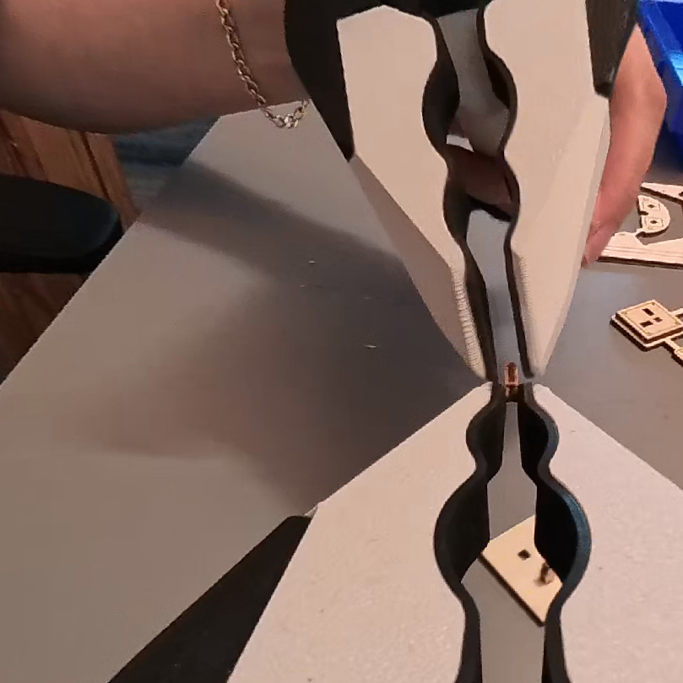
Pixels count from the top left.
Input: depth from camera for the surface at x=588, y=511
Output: 0.087 metres
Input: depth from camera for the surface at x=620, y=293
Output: 0.308 metres
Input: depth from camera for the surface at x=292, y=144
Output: 0.457 metres
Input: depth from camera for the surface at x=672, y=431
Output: 0.233 metres
